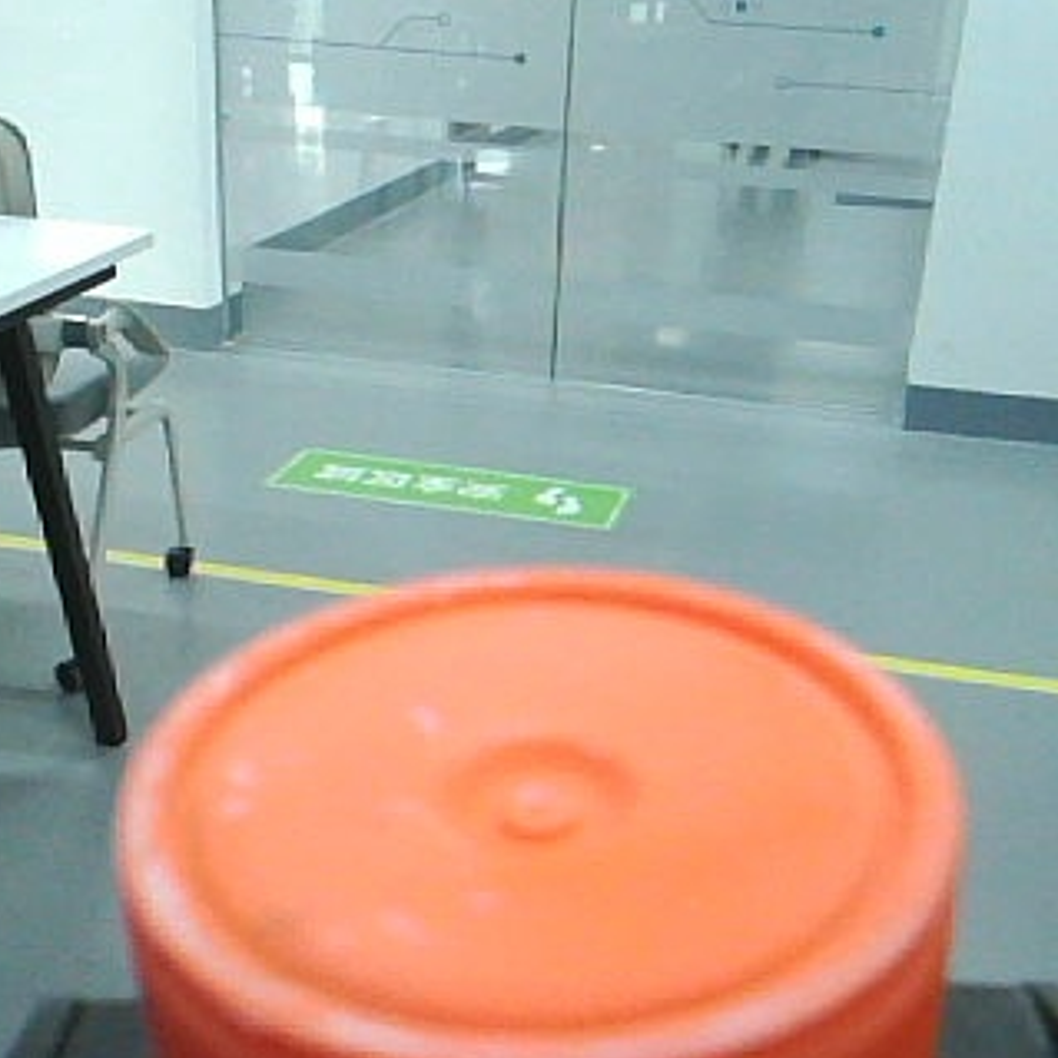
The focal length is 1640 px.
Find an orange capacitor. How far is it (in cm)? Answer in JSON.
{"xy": [548, 1043], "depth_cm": 7.0}
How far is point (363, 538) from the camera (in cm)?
317.7
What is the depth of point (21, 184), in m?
2.20
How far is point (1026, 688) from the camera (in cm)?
270.2
